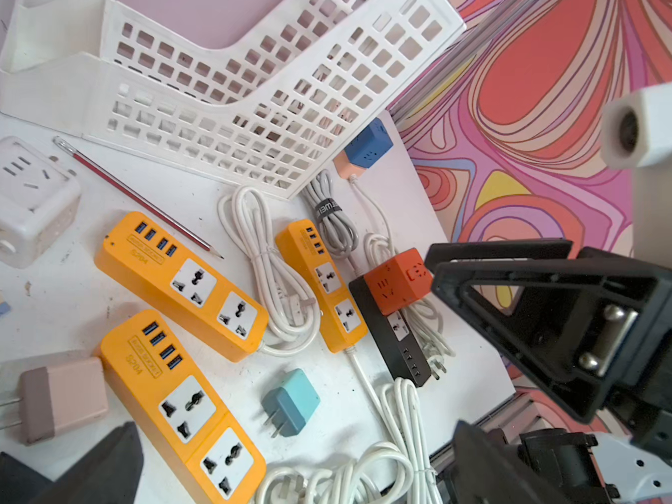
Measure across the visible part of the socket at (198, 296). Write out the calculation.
Actual span ≈ 15.9 cm
Edges: (110, 232), (261, 342)
Apparent span = sqrt((261 - 110)^2 + (342 - 232)^2) = 187 px
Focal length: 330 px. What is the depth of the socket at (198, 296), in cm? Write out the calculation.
Distance = focal length * actual span / apparent span = 330 * 15.9 / 187 = 28.1 cm
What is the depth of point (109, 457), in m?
0.085
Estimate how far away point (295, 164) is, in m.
0.422
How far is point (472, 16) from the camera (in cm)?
75.4
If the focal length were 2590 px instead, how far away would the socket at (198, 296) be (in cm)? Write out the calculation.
Distance = focal length * actual span / apparent span = 2590 * 15.9 / 187 = 220.2 cm
